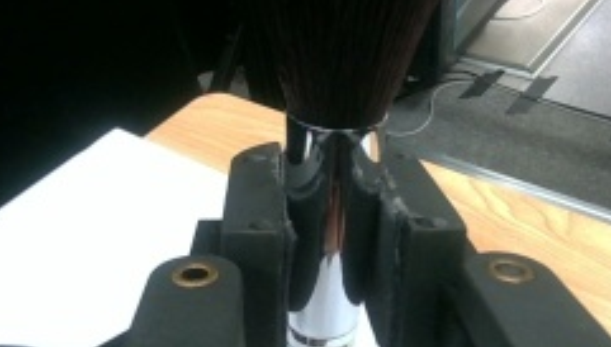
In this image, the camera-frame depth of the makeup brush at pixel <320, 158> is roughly 0.09 m.
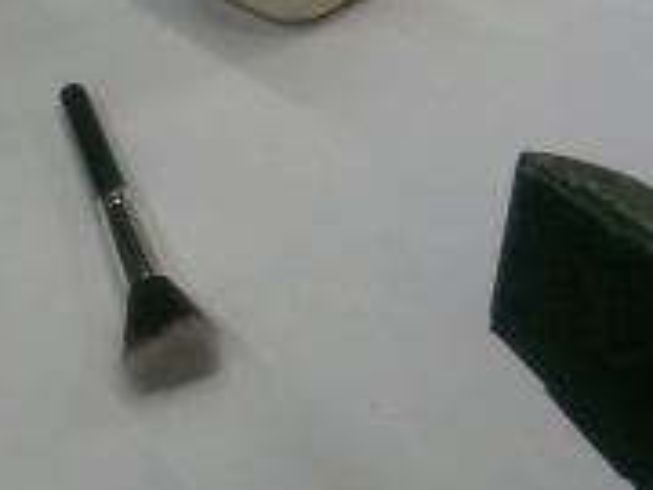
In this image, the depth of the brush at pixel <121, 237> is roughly 0.25 m.
